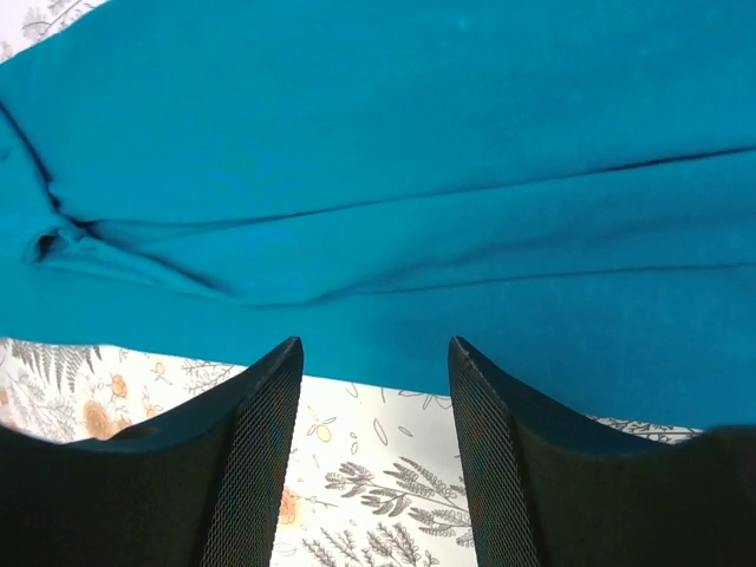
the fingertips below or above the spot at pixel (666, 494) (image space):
above
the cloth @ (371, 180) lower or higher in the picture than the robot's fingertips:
higher
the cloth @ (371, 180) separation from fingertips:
7.3 cm
